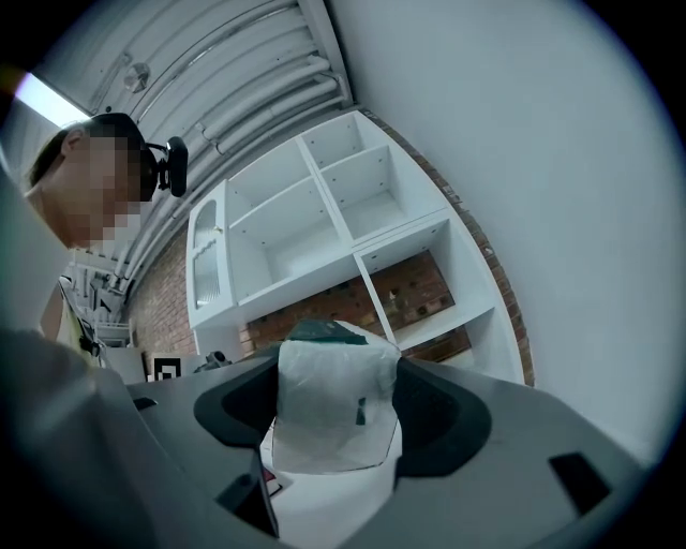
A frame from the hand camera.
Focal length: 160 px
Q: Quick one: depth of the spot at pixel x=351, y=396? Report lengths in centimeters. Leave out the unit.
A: 7.2
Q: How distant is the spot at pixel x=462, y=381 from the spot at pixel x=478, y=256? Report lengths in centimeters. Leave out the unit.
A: 39.2
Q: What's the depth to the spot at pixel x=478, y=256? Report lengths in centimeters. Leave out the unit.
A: 31.3
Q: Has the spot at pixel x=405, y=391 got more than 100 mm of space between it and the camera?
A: no
